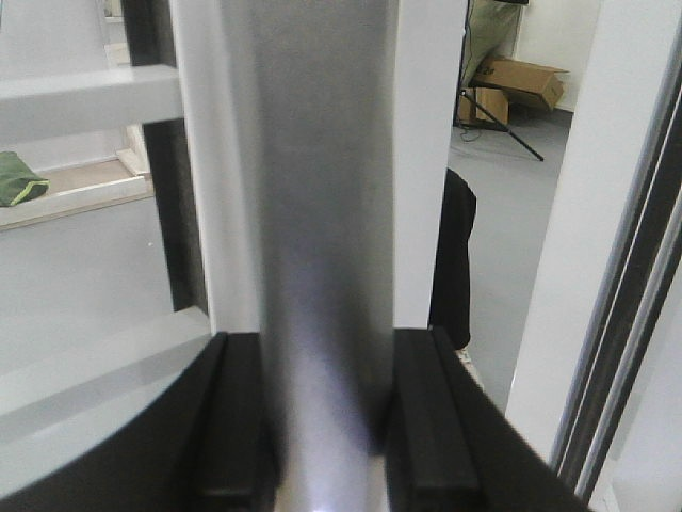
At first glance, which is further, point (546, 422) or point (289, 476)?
point (546, 422)

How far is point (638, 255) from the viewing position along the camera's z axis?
32.1cm

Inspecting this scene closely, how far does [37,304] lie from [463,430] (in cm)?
188.8

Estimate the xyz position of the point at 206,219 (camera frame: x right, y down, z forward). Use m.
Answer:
(-0.028, -0.003, 0.123)

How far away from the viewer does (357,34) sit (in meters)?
0.08

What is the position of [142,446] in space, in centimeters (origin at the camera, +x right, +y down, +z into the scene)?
(-2.5, 2.9, 7.1)

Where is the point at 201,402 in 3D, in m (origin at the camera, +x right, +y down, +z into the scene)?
(-0.019, 0.026, 0.081)

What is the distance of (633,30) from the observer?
283 mm

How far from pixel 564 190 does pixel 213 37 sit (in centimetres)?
31.8

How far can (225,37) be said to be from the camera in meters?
0.08

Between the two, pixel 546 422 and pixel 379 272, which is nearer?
pixel 379 272

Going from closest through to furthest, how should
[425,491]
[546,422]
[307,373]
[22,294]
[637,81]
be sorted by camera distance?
[425,491] → [307,373] → [637,81] → [546,422] → [22,294]

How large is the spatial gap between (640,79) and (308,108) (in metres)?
0.28

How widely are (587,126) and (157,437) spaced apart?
321 millimetres

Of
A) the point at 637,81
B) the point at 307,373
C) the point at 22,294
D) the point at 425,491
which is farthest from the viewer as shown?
the point at 22,294

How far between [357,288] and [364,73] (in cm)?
3.7

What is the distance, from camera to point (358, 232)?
91mm

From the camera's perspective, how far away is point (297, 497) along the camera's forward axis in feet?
0.31

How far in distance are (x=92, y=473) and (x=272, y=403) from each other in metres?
0.03

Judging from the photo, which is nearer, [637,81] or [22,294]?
[637,81]

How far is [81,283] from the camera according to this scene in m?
1.81

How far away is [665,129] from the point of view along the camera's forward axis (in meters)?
0.29

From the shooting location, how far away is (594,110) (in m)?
0.31
